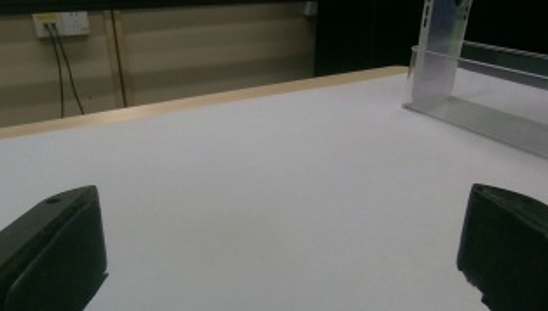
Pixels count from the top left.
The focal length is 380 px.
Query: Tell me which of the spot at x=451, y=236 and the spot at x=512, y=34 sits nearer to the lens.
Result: the spot at x=451, y=236
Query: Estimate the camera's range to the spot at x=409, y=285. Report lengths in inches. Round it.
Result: roughly 9 inches
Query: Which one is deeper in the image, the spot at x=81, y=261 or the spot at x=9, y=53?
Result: the spot at x=9, y=53
